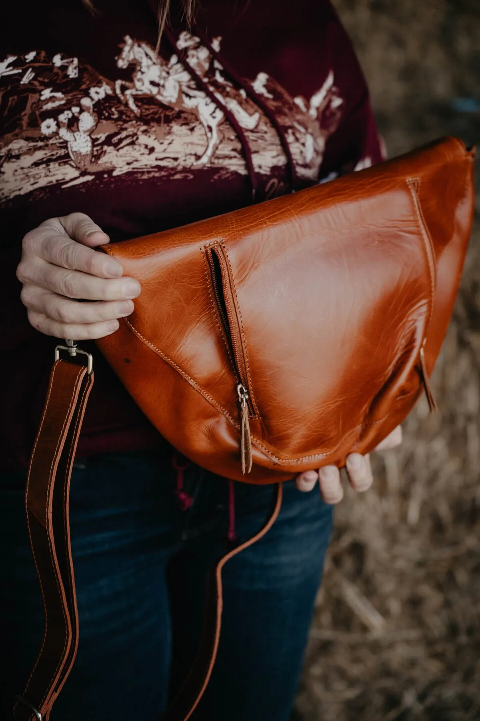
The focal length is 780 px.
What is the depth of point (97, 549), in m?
0.669
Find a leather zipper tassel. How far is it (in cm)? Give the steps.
Pixel: (245, 431)
Edges: (240, 383), (247, 472)
Span in pixels = √((247 − 240)² + (472 − 383)²) = 89 px
Real span ≈ 6.9 cm
Depth = focal length × real span ÷ span in pixels = 780 × 6.9 ÷ 89 = 60.5 cm
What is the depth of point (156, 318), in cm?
57.2
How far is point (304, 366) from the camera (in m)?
0.610
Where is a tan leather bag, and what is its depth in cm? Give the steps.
Pixel: (297, 317)
Edges: (147, 415), (472, 202)
Span in pixels = √((472 − 147)² + (415 − 202)²) = 389 px
Real span ≈ 30.4 cm
Depth = focal length × real span ÷ span in pixels = 780 × 30.4 ÷ 389 = 61.0 cm
